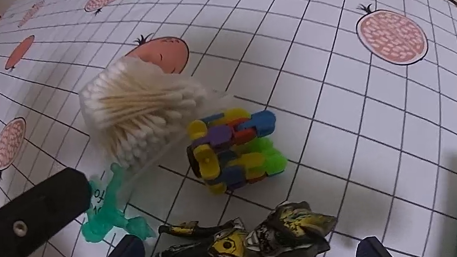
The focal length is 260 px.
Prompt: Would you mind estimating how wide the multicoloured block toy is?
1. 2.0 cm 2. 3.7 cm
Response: 2. 3.7 cm

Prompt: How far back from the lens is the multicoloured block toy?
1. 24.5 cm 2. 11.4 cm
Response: 2. 11.4 cm

